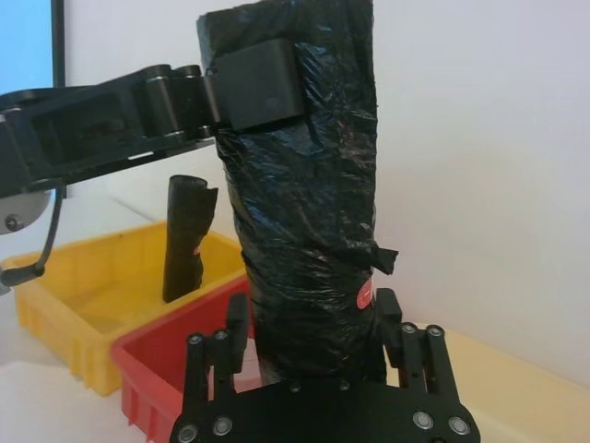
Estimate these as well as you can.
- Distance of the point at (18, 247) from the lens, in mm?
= 523
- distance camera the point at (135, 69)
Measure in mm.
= 652
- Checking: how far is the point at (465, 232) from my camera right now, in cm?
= 40.6
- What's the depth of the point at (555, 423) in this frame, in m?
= 0.353
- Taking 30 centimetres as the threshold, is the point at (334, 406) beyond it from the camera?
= no
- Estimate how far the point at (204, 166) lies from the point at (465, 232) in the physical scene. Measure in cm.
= 40.0
